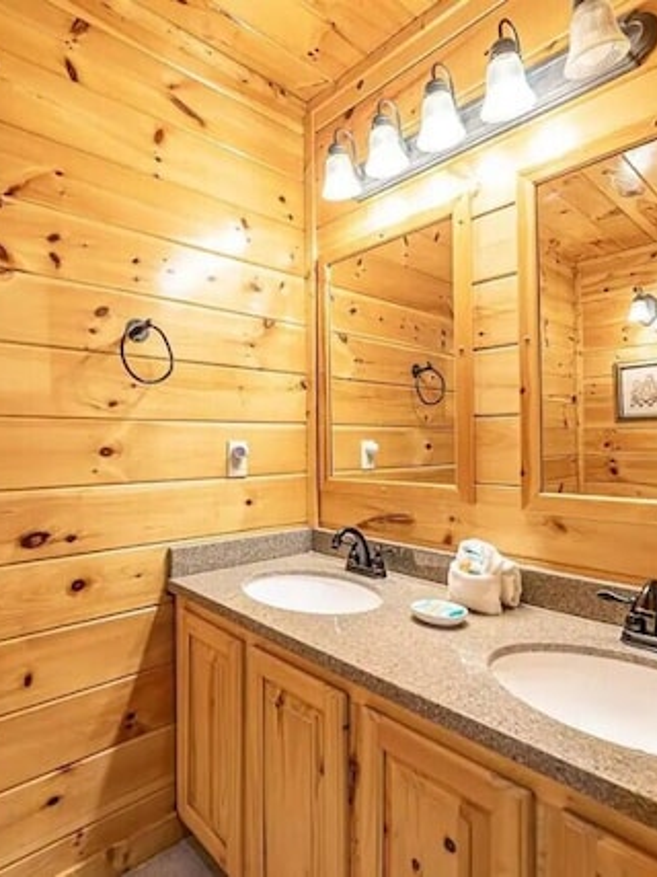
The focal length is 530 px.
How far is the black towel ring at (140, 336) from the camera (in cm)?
151.8
